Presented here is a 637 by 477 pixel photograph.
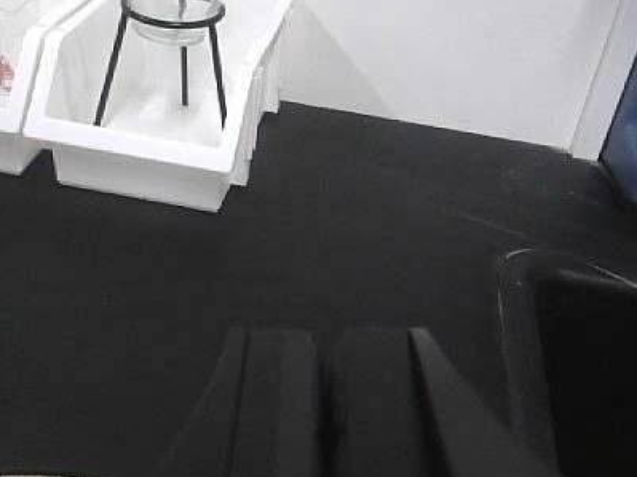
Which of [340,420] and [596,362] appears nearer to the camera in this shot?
[340,420]

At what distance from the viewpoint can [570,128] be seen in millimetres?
759

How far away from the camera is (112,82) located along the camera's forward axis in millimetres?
661

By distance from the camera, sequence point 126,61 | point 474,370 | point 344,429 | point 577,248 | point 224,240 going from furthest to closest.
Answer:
point 126,61
point 577,248
point 224,240
point 474,370
point 344,429

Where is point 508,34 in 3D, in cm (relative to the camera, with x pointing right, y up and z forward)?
(17.5, 18.8, 71.6)

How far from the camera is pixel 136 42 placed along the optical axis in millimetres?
686

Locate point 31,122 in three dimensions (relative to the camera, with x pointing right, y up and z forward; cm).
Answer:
(-20.8, 8.5, 57.2)

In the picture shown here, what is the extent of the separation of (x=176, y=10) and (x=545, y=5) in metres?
0.33

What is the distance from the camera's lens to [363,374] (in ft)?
0.34

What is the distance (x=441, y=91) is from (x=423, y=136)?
0.05m

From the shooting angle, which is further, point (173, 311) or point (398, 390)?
point (173, 311)

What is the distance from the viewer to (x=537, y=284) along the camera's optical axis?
1.944ft

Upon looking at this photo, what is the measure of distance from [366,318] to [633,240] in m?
0.26

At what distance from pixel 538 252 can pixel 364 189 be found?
0.15 metres

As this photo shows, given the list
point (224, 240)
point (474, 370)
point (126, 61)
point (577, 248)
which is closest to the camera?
point (474, 370)

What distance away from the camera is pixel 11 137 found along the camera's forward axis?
59.8cm

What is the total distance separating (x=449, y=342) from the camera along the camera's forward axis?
1.751 feet

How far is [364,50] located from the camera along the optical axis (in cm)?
74.5

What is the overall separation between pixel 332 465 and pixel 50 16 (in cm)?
58.4

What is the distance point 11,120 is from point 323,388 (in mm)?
533

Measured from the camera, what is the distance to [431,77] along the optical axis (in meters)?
0.75

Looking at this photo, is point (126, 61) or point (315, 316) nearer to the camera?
point (315, 316)

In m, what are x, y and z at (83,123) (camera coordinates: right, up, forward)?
(-0.189, 0.093, 0.635)
